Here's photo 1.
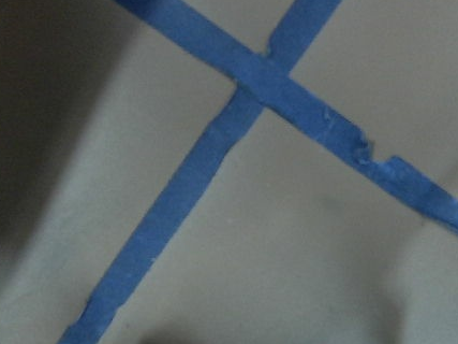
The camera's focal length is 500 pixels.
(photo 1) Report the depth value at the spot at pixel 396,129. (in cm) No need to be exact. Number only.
14

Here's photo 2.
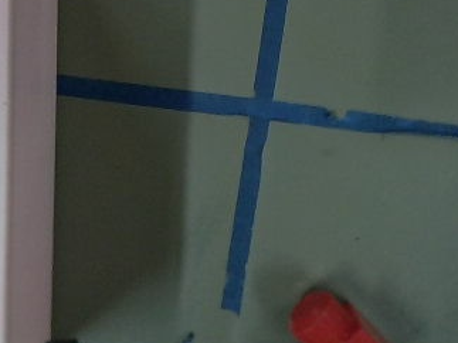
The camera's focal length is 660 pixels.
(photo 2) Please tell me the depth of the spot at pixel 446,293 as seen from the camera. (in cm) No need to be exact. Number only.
34

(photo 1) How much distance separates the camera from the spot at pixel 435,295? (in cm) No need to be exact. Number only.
15

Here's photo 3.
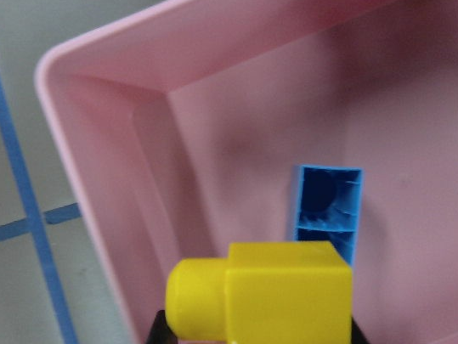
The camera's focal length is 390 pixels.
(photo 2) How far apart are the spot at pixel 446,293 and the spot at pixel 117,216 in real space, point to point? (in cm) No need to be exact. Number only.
17

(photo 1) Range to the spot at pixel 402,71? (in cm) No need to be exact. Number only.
14

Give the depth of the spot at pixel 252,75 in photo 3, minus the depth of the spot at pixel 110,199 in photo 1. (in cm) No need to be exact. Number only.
12

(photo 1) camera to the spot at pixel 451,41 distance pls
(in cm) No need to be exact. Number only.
14

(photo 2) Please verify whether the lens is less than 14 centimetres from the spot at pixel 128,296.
No

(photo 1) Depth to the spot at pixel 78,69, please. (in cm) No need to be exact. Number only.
14

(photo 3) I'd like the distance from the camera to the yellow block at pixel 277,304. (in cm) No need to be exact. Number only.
13

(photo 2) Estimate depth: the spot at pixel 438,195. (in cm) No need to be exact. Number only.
33

